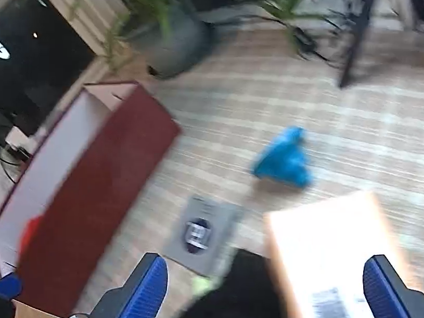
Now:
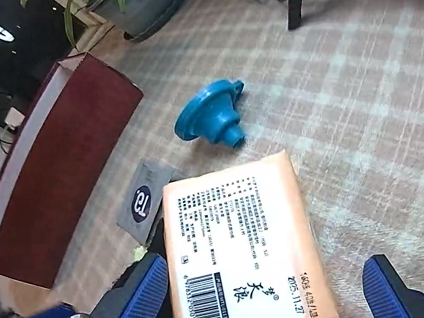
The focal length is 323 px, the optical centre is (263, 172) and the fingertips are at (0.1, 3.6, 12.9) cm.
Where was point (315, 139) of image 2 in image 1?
[376, 182]
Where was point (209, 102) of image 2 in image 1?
[288, 145]
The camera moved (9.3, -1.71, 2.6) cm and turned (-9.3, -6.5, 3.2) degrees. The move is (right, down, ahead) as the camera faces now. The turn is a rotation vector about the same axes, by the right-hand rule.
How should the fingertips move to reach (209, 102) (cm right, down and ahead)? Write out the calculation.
Same point in image 1: (288, 145)
Lens distortion: small
With the camera's turn undone = (288, 145) rotated by (9.3, 6.5, -3.2) degrees = (324, 88)
Shift in x = 324 - 209 = 115 px
Pixels from centre = 324 - 263 = 61 px
Depth = (focal length · move right - pixels from centre · move ahead) / shift = (323 · 9.3 - 61 · 2.6) / 115 = (3003.9 - 158.6) / 115 = 2845.3 / 115 = 24.7 cm
Right of the camera ≈ -4.3 cm
Down from the camera ≈ -5.5 cm
From the fingertips = (right, down, depth) - fingertips = (-4.3, -5.5, 24.7) - (0.1, 3.6, 12.9) = (-4.4, -9.1, 11.8) cm
Is that point where the fingertips would close? no
